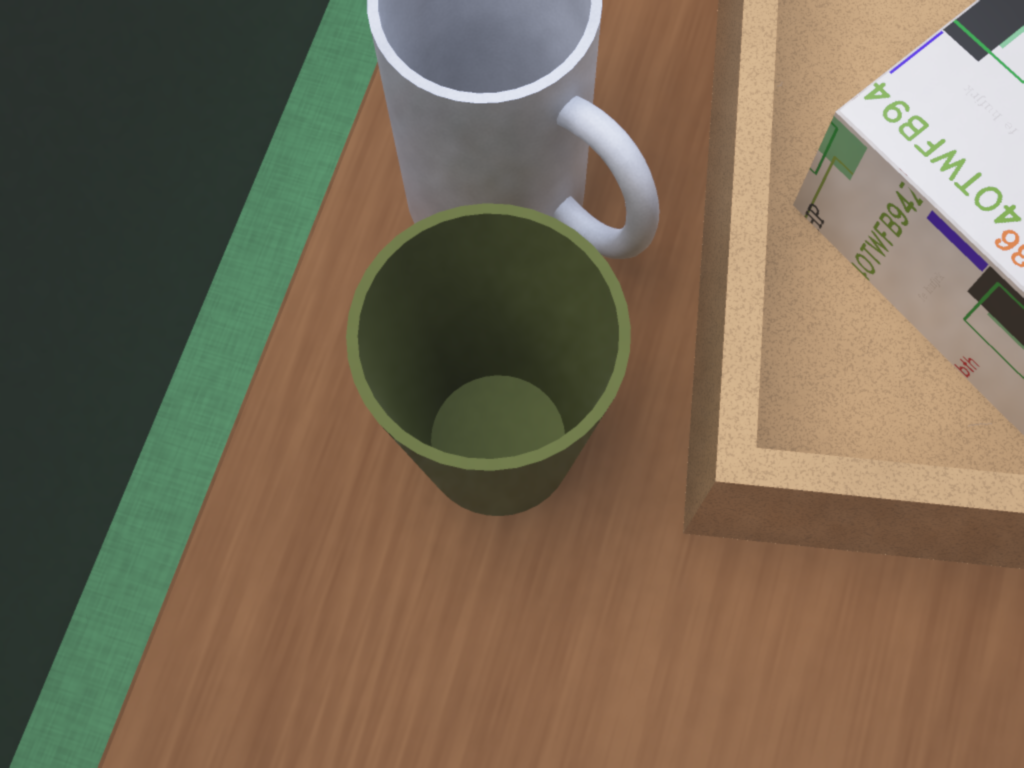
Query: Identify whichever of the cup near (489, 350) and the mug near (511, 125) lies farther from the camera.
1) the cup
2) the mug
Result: 1
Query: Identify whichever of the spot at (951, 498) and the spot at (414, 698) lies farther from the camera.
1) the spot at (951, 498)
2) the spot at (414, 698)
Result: 2
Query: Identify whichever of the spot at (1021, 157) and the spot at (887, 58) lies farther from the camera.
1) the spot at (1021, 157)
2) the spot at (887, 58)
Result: 2
